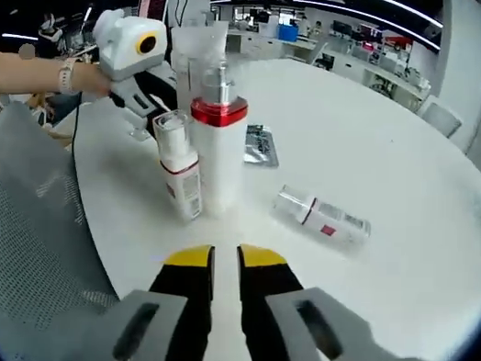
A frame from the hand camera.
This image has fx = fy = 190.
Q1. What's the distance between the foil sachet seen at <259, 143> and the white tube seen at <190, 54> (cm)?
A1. approx. 21.0 centimetres

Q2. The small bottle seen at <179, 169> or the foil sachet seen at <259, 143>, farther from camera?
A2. the foil sachet

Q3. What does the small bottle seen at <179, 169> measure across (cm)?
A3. approx. 3.0 centimetres

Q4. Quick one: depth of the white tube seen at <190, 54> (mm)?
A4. approx. 139 millimetres

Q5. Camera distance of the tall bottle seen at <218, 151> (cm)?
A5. approx. 15.3 centimetres

